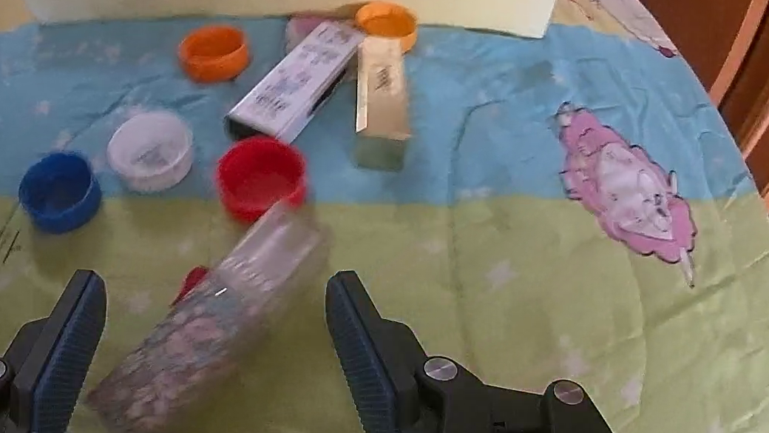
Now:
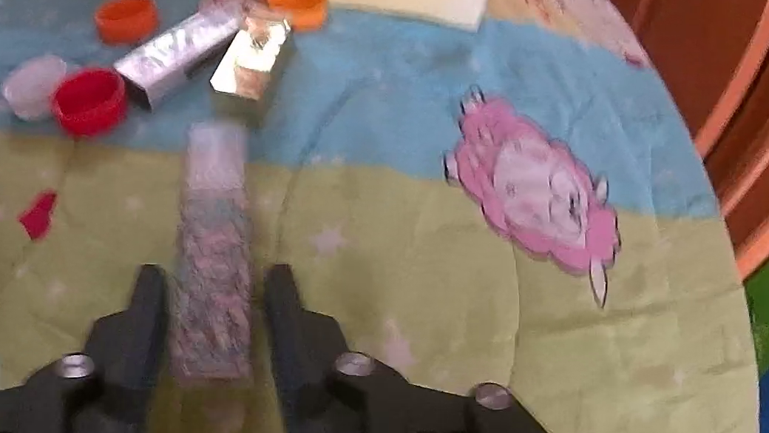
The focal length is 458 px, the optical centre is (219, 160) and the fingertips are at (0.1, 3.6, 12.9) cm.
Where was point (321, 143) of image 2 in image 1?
[461, 176]
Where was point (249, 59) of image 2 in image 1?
[383, 96]
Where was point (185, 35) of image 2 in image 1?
[297, 72]
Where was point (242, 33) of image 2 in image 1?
[364, 67]
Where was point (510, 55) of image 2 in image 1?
[577, 63]
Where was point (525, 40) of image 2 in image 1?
[583, 45]
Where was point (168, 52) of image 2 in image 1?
[284, 92]
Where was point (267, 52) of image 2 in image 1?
[397, 87]
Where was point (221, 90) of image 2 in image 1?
[366, 133]
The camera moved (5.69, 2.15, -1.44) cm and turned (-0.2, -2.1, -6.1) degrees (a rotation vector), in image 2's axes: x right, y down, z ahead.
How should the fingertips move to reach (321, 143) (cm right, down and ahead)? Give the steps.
Same point in image 1: (461, 176)
Lens distortion: too large to triangulate
Depth ≈ 16.2 cm
Right of the camera = (x - centre x) · depth / focal length = (321 - 219) · 16.2 / 458 = 3.6 cm
Down from the camera = (y - centre y) · depth / focal length = (143 - 160) · 16.2 / 458 = -0.6 cm
Offset = (right, down, depth) - fingertips = (3.6, -0.6, 16.2) - (0.1, 3.6, 12.9) = (3.5, -4.2, 3.3) cm
Is that point where the fingertips would close? no
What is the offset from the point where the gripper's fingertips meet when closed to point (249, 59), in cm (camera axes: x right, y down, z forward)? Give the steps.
Same point in image 1: (383, 96)
Lens distortion: small
Corrected for the turn = (383, 96) rotated by (0.2, 2.1, 6.1) degrees = (408, 112)
Parallax in x = 408 - 249 = 159 px
Pixels from centre = 408 - 219 = 189 px
Depth = (focal length · move right - pixels from centre · move ahead) / parallax = (458 · 5.69 - 189 · (-1.44)) / 159 = (2606.02 - (-272.16)) / 159 = 2878.18 / 159 = 18.1 cm
Right of the camera = (x - centre x) · depth / focal length = (249 - 219) · 18.1 / 458 = 1.2 cm
Down from the camera = (y - centre y) · depth / focal length = (59 - 160) · 18.1 / 458 = -4.0 cm
Offset = (right, down, depth) - fingertips = (1.2, -4.0, 18.1) - (0.1, 3.6, 12.9) = (1.1, -7.6, 5.2) cm
Is that point where the fingertips would close? no
